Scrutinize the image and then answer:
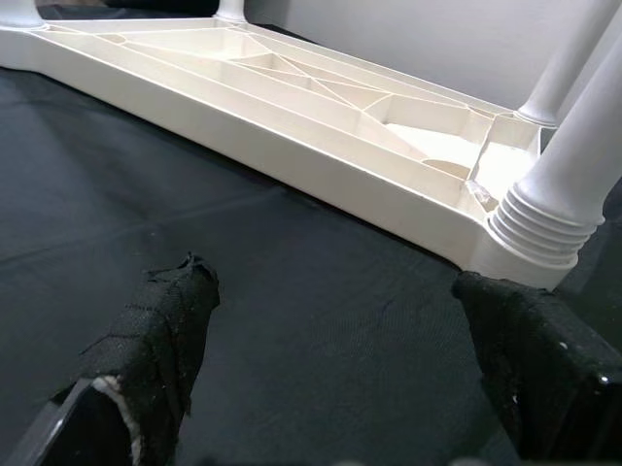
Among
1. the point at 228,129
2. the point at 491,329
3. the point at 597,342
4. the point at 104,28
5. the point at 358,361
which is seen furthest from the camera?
the point at 104,28

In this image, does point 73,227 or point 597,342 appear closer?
point 597,342

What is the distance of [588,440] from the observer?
61mm

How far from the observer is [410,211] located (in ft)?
0.88

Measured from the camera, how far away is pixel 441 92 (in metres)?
0.52

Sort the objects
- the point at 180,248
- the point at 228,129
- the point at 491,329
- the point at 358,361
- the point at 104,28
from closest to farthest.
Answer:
the point at 491,329, the point at 358,361, the point at 180,248, the point at 228,129, the point at 104,28

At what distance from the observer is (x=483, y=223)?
0.24 metres

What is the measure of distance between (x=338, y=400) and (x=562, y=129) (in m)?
0.18

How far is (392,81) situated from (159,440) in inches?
20.10

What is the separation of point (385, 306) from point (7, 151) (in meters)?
0.28

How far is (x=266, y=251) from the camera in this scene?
243 mm

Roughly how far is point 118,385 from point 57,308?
154 millimetres

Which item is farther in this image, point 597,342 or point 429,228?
point 429,228

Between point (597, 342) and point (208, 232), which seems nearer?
point (597, 342)

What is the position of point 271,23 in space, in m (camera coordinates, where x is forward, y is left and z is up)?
(0.879, 0.098, 0.466)

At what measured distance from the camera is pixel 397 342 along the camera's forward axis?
0.20 meters

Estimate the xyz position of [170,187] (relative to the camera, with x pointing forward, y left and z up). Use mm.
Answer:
(279, 103, 31)

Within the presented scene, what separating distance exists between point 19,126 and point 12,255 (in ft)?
0.52

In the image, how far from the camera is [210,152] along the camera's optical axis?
1.084 feet

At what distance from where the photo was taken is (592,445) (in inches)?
2.40

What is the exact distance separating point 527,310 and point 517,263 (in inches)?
6.51

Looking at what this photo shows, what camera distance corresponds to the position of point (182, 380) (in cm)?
7.7

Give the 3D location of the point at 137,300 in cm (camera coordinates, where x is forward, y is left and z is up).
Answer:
(7.4, 3.4, -1.3)
